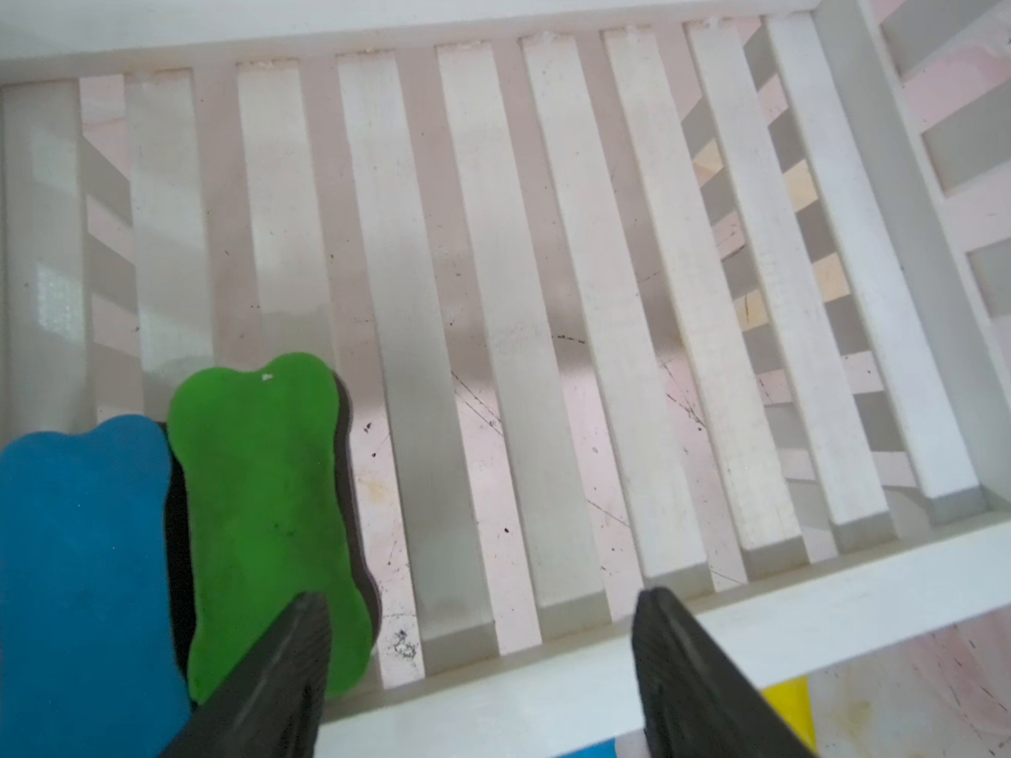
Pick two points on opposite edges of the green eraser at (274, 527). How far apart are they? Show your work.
Real size ≈ 3.5 cm
Edge pixels: (189, 534), (354, 521)
Size in the image = √((354 - 189)² + (534 - 521)²) = 166 px
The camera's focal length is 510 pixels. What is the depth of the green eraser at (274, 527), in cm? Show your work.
Distance from the camera = focal length · real size / size in the image = 510 · 3.5 / 166 = 10.8 cm
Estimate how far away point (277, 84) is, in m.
0.156
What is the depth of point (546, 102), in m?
0.166
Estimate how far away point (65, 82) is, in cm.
14.9
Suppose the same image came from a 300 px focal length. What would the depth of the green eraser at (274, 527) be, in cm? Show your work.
Distance from the camera = focal length · real size / size in the image = 300 · 3.5 / 166 = 6.3 cm
